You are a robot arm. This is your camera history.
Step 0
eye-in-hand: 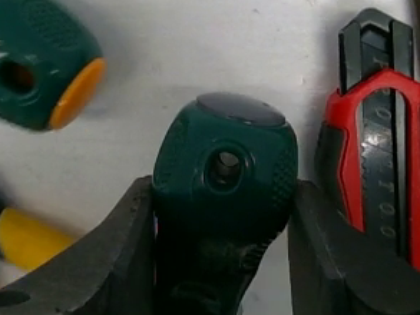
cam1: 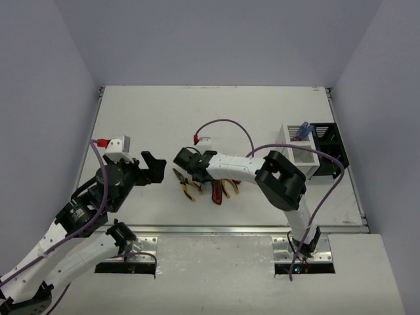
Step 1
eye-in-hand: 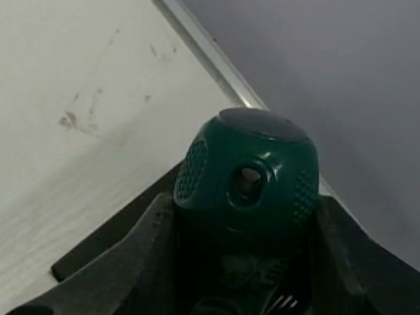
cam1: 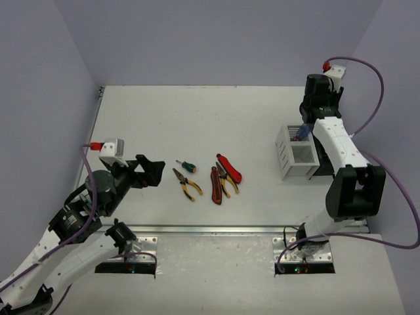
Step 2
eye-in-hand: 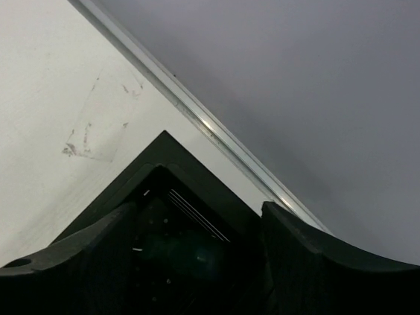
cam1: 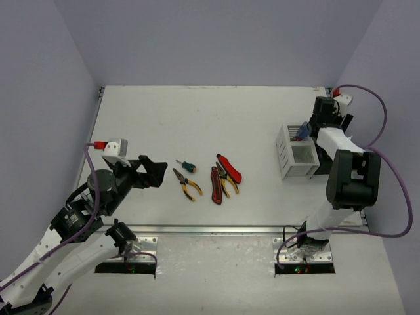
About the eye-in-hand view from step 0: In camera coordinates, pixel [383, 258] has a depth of 9 cm.
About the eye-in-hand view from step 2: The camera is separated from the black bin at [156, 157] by 15 cm.
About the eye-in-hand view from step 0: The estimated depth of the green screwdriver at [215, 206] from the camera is 13 cm.
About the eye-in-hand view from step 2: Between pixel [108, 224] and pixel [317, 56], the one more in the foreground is pixel [108, 224].
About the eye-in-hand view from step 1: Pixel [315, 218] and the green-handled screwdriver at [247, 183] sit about 2 cm from each other.
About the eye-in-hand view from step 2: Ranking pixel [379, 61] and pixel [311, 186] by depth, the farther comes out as pixel [311, 186].
